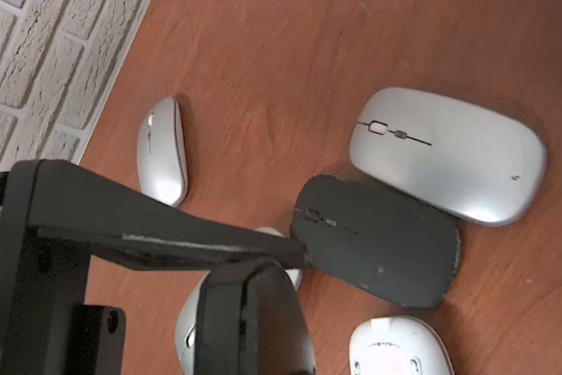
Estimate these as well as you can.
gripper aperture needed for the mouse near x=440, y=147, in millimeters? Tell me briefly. To grasp the mouse near x=440, y=147, the gripper must open about 58 mm.
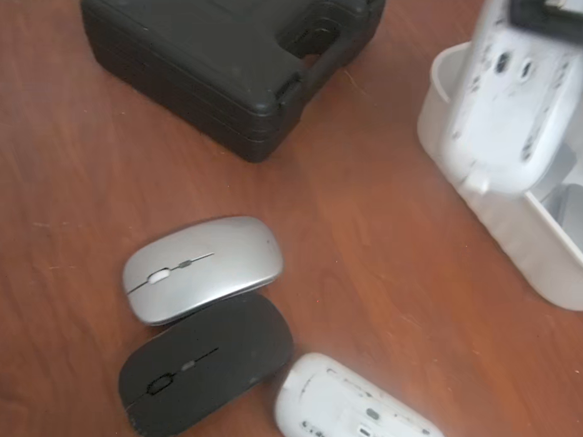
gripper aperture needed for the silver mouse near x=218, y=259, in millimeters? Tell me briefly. To grasp the silver mouse near x=218, y=259, the gripper must open about 54 mm.
